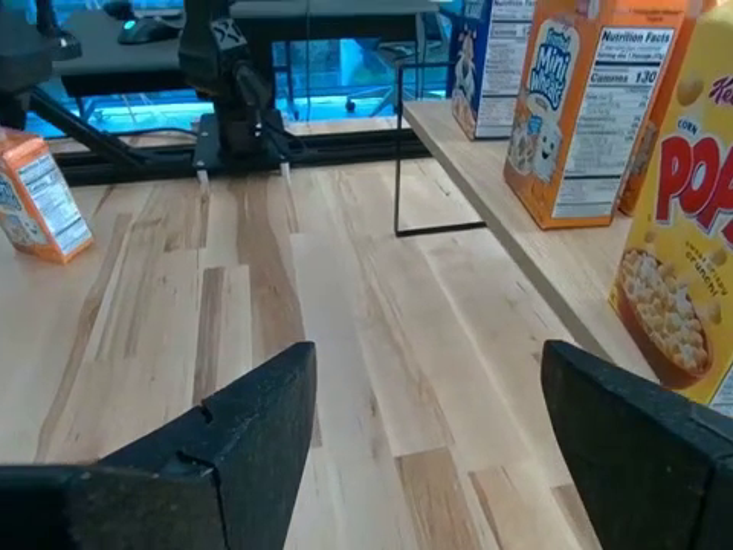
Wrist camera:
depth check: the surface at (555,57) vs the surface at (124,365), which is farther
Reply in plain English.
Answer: My answer is the surface at (124,365).
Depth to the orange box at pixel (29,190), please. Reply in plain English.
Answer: Close to 45.6 cm.
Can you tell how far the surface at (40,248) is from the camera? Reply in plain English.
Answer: It's roughly 50.7 cm from the lens.
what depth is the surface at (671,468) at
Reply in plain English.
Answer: About 6.2 cm.
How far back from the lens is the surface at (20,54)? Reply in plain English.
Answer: Approximately 38.1 cm.
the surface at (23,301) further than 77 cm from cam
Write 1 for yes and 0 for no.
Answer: 0
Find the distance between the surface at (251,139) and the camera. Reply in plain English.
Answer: I'd estimate 67.1 cm.
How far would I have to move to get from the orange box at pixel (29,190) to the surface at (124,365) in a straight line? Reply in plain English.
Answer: Close to 19.5 cm.
